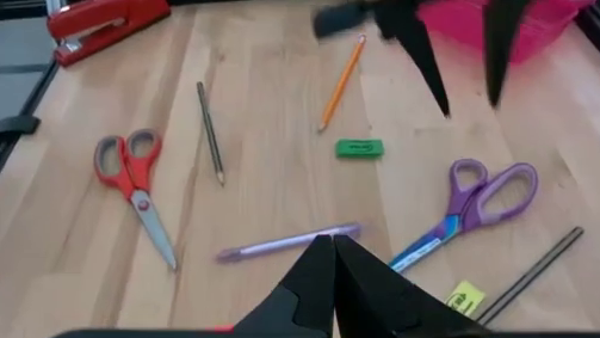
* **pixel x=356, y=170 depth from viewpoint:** 15.6 inches
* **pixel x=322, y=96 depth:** 18.5 inches
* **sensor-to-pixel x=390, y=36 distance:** 10.1 inches
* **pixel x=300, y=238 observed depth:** 13.6 inches
